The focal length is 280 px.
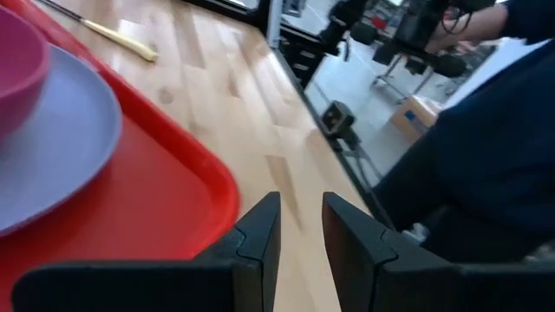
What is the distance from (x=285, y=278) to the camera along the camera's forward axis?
0.259 metres

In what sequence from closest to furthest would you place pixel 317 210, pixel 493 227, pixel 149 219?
pixel 149 219, pixel 317 210, pixel 493 227

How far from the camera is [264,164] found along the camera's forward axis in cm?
36.2

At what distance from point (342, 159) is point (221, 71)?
256mm

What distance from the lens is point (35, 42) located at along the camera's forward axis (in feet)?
0.694

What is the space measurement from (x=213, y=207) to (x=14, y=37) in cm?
20.7

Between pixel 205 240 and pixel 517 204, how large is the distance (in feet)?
1.941

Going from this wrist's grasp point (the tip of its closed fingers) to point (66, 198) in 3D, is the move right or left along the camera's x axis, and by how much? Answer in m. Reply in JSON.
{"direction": "left", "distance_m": 0.149}

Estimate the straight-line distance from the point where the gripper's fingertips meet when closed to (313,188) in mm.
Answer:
263

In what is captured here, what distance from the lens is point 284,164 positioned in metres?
0.380

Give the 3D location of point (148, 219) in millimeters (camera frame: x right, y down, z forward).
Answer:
(-111, 52, 238)

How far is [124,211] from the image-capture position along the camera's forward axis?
234 millimetres

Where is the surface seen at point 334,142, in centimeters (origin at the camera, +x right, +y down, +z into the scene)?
(9.3, -2.8, 47.5)

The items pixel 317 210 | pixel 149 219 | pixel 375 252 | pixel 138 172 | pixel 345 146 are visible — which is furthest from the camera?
pixel 345 146

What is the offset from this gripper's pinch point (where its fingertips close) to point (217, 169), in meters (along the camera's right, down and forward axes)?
(-0.074, -0.008, 0.180)

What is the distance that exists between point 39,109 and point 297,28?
0.735m

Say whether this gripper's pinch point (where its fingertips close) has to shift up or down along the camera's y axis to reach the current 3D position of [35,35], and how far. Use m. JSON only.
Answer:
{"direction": "up", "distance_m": 0.113}

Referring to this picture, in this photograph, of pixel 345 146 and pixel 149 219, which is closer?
pixel 149 219

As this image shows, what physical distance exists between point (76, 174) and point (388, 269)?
0.230 m

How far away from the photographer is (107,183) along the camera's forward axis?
0.804ft

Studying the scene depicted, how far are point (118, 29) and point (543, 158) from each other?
29.27 inches

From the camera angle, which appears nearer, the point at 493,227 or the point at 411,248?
the point at 411,248

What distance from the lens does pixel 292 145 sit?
422mm

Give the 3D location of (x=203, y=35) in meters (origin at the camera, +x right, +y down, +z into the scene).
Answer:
(-0.153, -0.251, 0.567)

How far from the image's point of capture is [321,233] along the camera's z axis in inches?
12.58

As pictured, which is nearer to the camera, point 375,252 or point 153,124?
point 375,252

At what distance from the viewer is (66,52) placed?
11.11 inches
